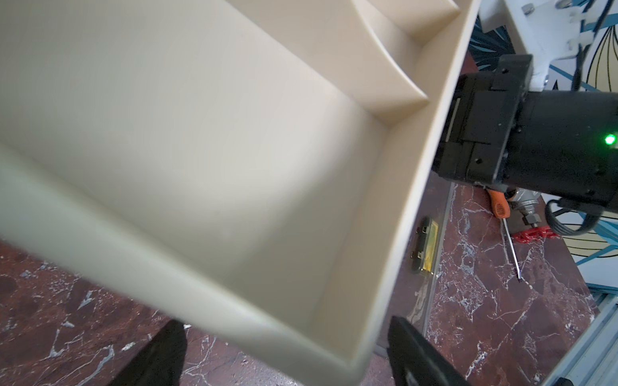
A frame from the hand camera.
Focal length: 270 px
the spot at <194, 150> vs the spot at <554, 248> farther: the spot at <554, 248>
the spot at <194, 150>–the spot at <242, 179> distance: 0.7 inches
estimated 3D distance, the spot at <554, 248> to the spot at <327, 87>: 24.3 inches
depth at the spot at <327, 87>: 4.4 inches
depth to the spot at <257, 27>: 3.9 inches
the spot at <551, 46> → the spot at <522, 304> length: 17.0 inches
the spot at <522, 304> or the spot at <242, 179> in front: the spot at <242, 179>
